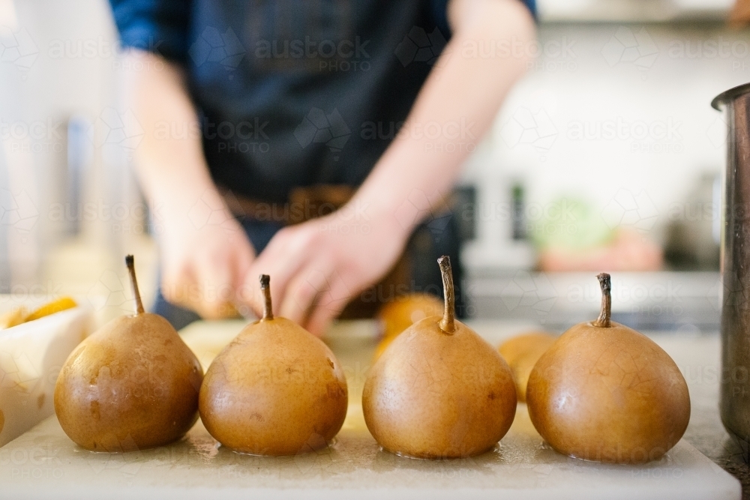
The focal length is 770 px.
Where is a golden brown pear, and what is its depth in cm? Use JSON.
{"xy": [439, 388], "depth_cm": 36.7}
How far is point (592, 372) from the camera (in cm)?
36.8
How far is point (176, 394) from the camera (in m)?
0.389
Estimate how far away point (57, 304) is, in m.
0.459
